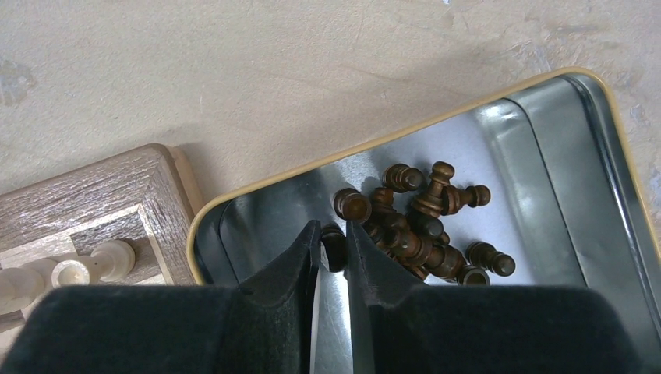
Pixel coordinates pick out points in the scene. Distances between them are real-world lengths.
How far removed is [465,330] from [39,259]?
0.181 m

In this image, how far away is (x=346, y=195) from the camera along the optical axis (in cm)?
15.1

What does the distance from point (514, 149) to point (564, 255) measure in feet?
0.223

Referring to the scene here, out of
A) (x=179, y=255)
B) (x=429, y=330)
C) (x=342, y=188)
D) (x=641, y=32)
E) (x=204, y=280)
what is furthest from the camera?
(x=641, y=32)

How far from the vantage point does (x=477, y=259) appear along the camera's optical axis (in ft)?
0.577

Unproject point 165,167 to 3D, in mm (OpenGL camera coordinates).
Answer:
(-76, 11, -150)

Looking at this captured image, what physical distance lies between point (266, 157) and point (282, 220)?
3.4cm

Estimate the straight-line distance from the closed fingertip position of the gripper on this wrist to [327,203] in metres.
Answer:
0.032

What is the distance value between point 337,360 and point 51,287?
0.451ft

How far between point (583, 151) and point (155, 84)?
0.213 meters

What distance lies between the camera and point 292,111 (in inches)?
7.06

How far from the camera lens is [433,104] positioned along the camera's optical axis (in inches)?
7.36

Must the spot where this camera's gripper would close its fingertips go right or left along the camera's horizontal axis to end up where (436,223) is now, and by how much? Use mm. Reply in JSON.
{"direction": "right", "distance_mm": 48}

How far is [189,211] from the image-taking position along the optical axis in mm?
153

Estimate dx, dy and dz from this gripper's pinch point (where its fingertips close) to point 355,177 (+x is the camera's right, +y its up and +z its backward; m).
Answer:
(0.011, 0.023, -0.031)

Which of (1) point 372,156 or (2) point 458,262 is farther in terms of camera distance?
(1) point 372,156

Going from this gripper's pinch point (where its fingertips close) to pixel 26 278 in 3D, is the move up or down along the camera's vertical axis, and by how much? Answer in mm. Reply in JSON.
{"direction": "down", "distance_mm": 18}

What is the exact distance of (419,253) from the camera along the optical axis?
148mm

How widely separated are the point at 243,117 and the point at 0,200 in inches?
4.31

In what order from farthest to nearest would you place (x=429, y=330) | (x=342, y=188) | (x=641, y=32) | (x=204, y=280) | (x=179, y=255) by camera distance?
(x=641, y=32)
(x=342, y=188)
(x=179, y=255)
(x=204, y=280)
(x=429, y=330)

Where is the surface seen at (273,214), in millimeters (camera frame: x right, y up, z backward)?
(-33, -11, -177)

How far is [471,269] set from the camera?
0.156 metres

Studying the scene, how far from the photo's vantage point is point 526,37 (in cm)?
19.1

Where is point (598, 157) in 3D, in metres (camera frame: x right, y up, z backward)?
(0.118, 0.016, -0.152)

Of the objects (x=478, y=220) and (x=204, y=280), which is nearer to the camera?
(x=204, y=280)

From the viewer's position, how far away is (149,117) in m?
0.172

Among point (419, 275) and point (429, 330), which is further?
point (419, 275)
